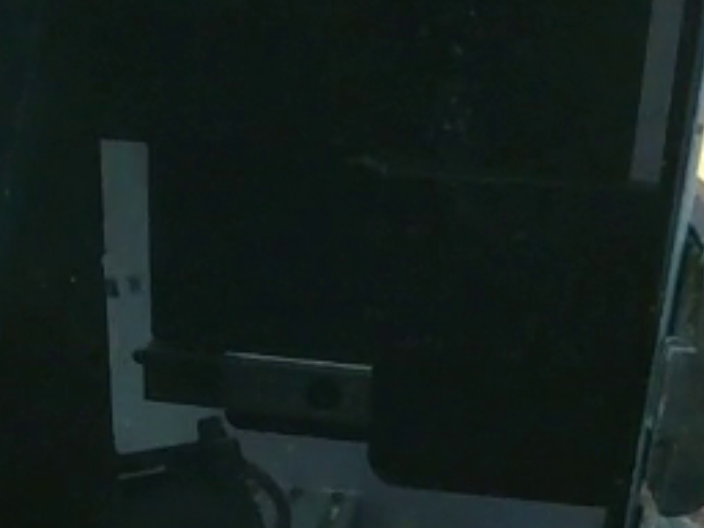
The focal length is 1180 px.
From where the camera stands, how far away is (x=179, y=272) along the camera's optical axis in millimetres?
107

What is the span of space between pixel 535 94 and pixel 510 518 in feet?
0.147

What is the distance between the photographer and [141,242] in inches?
4.15

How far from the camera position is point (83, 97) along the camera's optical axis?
0.322 ft

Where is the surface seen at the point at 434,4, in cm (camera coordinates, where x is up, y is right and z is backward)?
(2.0, 0.6, -9.2)

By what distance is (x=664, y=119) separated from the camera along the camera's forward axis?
9.5cm

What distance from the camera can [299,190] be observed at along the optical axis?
0.101 meters

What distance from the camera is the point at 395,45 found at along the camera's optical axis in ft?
0.307

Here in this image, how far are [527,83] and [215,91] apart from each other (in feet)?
0.083

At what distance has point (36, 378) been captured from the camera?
0.114m

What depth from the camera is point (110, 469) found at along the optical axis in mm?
120

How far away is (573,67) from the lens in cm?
9.4

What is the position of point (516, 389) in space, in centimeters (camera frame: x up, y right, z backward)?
(-1.2, 1.5, -11.0)

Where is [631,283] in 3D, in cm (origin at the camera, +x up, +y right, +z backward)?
(-0.2, 2.4, -10.3)
